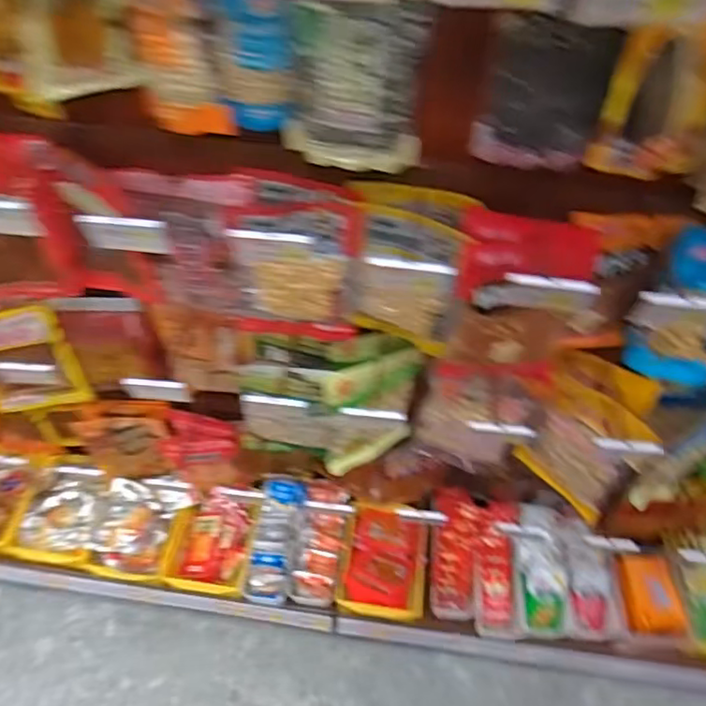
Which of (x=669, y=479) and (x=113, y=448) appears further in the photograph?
(x=113, y=448)

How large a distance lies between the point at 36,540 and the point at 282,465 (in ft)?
1.836

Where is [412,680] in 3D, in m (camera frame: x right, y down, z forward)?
(0.141, 0.776, 1.413)

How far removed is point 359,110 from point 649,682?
142.5 centimetres

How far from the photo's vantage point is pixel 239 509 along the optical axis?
1398 mm

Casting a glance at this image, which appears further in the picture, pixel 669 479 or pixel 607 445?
pixel 669 479

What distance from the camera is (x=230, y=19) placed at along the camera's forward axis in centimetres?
65.3

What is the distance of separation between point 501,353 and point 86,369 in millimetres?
809

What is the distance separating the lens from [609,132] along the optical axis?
2.211ft

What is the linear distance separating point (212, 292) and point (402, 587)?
0.778 meters

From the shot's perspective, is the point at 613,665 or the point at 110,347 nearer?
the point at 110,347

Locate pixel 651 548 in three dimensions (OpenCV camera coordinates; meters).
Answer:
(0.674, 0.442, 1.360)

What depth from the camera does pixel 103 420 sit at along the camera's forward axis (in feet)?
4.065

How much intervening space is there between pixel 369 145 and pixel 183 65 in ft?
0.719

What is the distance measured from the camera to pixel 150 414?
49.73 inches

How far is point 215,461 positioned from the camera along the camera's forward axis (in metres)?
1.219

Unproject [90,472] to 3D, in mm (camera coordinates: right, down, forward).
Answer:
(-466, 212, 1078)

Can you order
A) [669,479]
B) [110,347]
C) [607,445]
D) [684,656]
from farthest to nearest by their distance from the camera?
1. [684,656]
2. [110,347]
3. [669,479]
4. [607,445]

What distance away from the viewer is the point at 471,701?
1399mm

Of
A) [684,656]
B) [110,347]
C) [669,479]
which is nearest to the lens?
[669,479]

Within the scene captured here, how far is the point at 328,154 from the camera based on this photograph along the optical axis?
2.427ft

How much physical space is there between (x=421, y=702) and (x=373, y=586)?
0.358m

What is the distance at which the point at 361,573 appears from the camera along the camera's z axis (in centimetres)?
128.7
